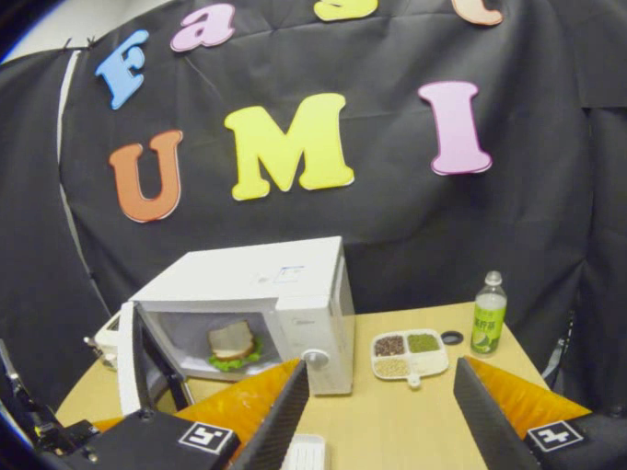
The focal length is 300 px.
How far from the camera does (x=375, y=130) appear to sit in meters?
0.74

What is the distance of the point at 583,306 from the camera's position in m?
0.64

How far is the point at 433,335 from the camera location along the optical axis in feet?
1.96

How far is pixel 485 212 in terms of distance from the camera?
0.72 meters

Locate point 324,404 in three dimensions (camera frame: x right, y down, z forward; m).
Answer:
(0.005, 0.360, 0.470)

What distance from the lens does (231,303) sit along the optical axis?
0.46 m

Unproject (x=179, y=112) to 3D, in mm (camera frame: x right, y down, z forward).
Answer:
(-436, -429, 776)

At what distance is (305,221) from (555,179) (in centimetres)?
75.8

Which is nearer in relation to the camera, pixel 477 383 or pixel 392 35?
pixel 477 383

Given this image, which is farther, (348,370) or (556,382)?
(556,382)

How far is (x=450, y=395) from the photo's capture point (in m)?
0.41

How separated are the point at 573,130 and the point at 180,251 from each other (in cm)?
130.6

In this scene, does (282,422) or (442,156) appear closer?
(282,422)

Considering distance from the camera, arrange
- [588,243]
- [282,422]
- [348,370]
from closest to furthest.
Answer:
1. [282,422]
2. [348,370]
3. [588,243]

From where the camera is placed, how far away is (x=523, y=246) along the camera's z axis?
0.71 m

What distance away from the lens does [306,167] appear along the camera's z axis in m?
0.81

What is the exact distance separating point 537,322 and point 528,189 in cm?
54.4

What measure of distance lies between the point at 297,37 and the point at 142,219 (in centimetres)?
81.6

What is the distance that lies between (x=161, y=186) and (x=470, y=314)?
3.300ft

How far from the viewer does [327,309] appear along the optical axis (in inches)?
16.12

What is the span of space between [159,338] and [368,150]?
72.7 centimetres

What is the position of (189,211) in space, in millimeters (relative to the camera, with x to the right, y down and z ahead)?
(-395, -88, 867)

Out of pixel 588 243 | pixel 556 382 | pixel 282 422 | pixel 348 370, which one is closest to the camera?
pixel 282 422
